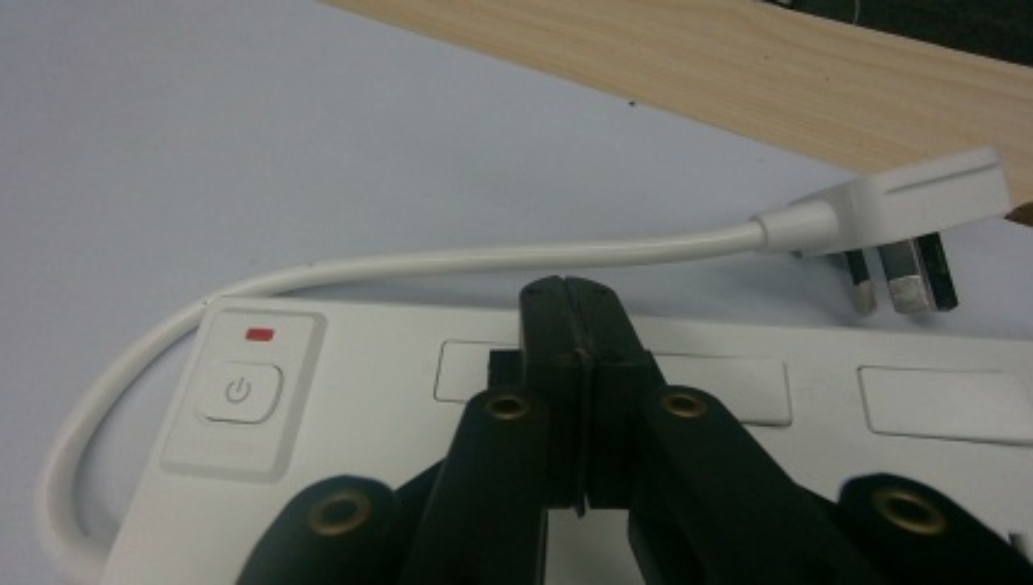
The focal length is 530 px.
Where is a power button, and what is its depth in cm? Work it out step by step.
Location: (242, 383)
Edges: (238, 423), (241, 364)
Span in pixels = √((241 − 238)² + (423 − 364)²) = 59 px
Real span ≈ 1.3 cm
Distance from the camera = focal length × real span / span in pixels = 530 × 1.3 / 59 = 11.7 cm
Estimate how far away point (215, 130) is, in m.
0.196
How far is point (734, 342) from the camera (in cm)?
11.3
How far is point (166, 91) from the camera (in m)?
0.209
